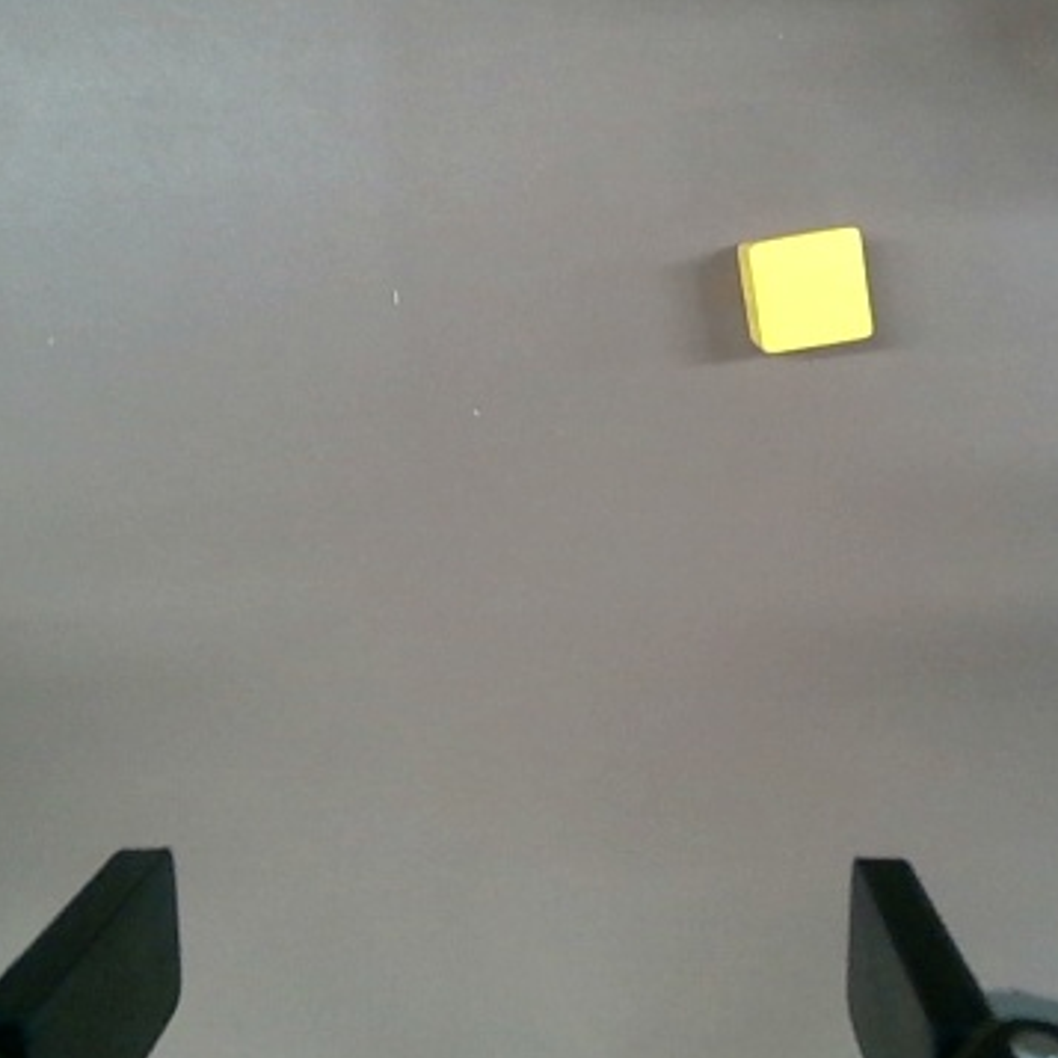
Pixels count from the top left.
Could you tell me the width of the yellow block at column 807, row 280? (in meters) 0.055 meters.
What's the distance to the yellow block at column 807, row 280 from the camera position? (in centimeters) 50.5 centimeters.
